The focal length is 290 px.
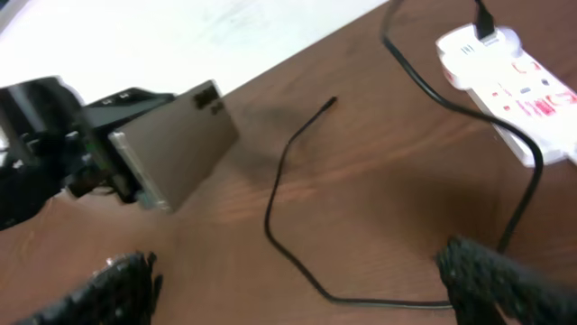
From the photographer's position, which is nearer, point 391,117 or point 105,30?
point 391,117

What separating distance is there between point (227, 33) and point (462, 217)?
517 millimetres

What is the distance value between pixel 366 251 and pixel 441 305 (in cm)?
23.7

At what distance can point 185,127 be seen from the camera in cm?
27.0

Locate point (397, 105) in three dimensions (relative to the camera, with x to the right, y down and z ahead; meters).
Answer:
(0.151, -0.076, 0.396)

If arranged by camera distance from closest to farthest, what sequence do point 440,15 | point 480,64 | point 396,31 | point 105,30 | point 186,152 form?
point 186,152 < point 480,64 < point 440,15 < point 396,31 < point 105,30

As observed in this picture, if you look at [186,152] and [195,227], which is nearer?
[186,152]

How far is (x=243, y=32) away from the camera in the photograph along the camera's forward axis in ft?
1.905

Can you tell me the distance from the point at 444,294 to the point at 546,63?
1.194ft

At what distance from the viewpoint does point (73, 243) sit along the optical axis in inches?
27.19

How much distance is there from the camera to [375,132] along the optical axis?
0.392 metres

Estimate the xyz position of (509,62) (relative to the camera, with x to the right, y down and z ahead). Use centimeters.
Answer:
(23.4, -10.3, 30.3)

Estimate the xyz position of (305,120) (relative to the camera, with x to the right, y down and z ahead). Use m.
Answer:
(0.032, -0.067, 0.482)

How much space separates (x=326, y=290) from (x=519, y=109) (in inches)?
10.36

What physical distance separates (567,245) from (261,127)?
425 millimetres

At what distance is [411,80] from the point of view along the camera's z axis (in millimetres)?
407

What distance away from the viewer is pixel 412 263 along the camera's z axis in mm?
282

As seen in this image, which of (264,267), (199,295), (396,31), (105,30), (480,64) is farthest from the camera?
(105,30)

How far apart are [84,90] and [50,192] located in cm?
46.3

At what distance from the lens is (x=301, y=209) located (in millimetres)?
387

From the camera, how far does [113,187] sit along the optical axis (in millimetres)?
303

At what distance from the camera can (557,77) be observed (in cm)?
30.1

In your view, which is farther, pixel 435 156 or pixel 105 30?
pixel 105 30
